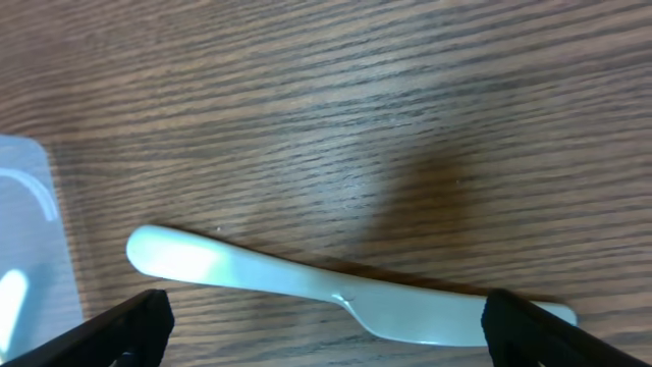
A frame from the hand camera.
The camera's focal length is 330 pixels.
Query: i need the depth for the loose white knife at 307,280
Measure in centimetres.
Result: 13.3 centimetres or so.
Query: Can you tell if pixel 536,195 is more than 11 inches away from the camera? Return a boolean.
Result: false
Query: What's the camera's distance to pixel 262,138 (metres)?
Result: 0.134 metres, roughly.
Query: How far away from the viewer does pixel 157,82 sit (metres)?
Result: Somewhere near 0.141 metres.
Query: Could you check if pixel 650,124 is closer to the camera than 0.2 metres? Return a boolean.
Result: true
